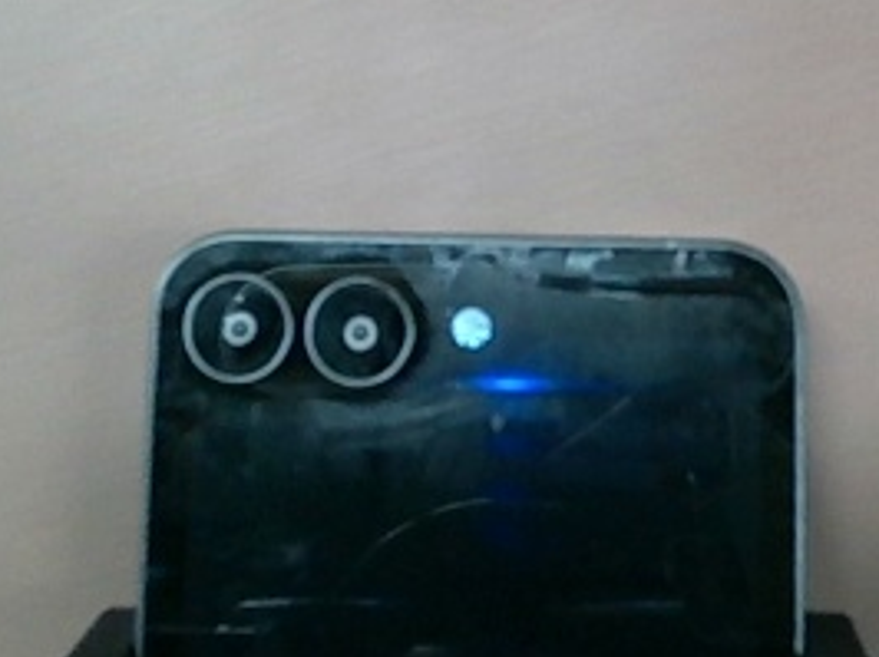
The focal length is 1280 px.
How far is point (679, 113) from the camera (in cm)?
16.0
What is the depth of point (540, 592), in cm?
13.6
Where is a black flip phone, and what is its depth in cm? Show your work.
Location: (470, 638)
Edges: (139, 606), (800, 618)
Size in pixels = √((800 − 139)² + (618 − 606)²) = 661 px
Real size ≈ 7.1 cm
Depth = focal length × real size / size in pixels = 1280 × 7.1 / 661 = 13.7 cm
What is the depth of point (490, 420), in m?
0.139
